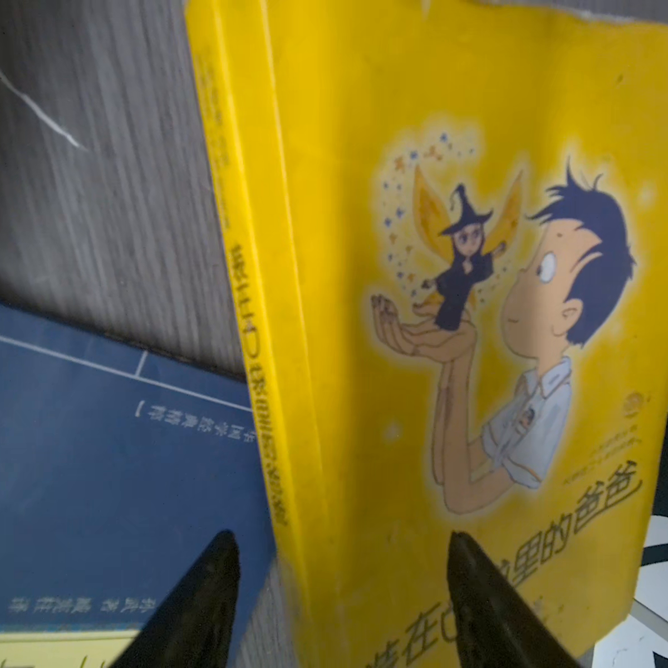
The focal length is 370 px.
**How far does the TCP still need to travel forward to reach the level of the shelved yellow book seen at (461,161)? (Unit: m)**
Measured along the approach axis, the fingertips are short of the shelved yellow book seen at (461,161) by 0.036 m.

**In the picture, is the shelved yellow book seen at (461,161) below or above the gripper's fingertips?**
The shelved yellow book seen at (461,161) appears above the gripper's fingertips in the picture.

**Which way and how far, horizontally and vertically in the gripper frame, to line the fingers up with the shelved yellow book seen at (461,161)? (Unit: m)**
Aligning the claw with the shelved yellow book seen at (461,161) in the gripper's frame takes 0.026 m right and 0.083 m up.

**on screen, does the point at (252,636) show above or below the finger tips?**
The point at (252,636) appears below the finger tips in the image.

